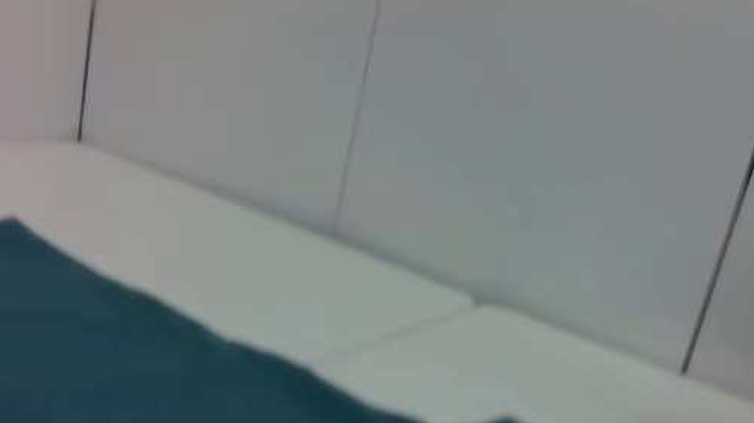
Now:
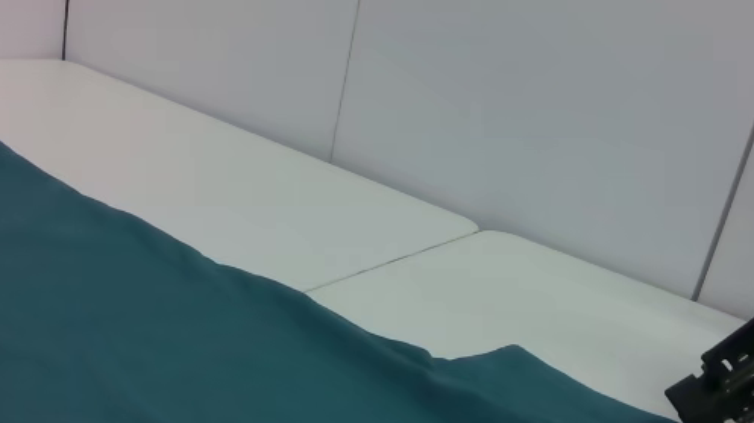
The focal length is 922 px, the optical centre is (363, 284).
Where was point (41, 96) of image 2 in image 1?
[59, 178]
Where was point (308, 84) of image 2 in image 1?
[312, 166]
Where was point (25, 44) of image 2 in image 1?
[43, 128]
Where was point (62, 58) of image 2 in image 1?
[78, 139]
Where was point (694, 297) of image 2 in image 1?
[682, 369]
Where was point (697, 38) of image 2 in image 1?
[677, 127]
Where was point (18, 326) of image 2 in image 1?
[43, 399]
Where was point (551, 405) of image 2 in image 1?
out of view
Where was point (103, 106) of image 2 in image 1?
[117, 187]
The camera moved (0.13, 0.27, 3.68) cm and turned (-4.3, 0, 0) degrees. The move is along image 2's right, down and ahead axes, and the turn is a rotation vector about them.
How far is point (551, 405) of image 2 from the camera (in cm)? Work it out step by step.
Match in image 1: out of view, so can't triangulate
Depth by eye ≈ 53.0 cm
